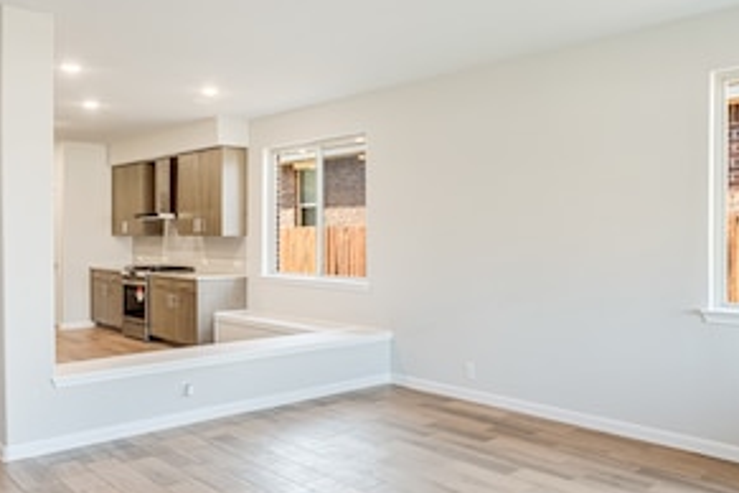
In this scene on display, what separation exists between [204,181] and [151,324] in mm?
1951

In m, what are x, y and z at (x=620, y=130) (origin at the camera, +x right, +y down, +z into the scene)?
(1.69, -0.78, 4.56)

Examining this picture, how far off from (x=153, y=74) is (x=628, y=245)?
3995 millimetres

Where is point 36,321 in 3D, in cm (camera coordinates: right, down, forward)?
(-197, 43, 428)

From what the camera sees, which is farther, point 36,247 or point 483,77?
point 483,77

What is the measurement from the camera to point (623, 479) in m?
3.84

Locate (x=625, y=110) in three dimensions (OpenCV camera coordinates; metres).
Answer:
(1.71, -0.91, 4.53)

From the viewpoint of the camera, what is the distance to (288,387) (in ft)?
18.4

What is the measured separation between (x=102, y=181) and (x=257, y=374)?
238 inches

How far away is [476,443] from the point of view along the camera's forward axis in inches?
178

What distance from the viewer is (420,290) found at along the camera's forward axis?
6.07 meters

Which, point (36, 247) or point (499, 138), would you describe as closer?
point (36, 247)

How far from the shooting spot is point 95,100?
6.94m

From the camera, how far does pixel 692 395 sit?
4.29m

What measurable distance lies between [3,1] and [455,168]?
11.1ft

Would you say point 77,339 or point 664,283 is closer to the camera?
point 664,283

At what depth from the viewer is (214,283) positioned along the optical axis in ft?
26.6

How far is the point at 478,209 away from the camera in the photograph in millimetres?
5539

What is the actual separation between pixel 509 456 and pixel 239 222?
187 inches

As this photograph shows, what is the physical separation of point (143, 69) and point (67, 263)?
5075 millimetres

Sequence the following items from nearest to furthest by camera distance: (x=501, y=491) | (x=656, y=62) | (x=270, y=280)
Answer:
1. (x=501, y=491)
2. (x=656, y=62)
3. (x=270, y=280)

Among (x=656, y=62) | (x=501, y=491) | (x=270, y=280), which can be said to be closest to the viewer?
(x=501, y=491)

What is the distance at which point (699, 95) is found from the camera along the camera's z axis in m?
4.17
